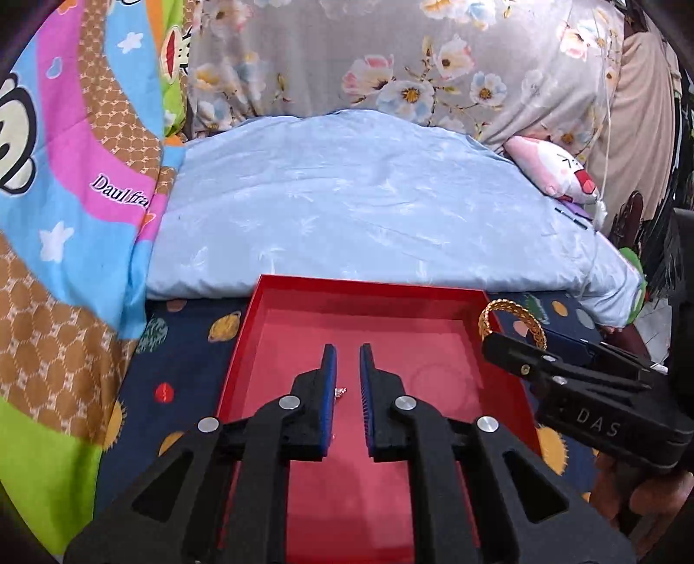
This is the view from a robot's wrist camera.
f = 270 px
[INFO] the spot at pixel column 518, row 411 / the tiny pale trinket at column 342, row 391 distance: 16 centimetres
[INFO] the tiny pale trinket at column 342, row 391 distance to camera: 22 centimetres
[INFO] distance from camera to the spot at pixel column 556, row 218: 56 centimetres
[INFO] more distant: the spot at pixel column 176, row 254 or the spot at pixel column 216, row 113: The spot at pixel column 216, row 113
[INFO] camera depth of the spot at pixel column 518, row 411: 17 centimetres
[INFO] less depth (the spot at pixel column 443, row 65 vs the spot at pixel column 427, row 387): The spot at pixel column 427, row 387
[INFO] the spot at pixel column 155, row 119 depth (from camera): 37 centimetres
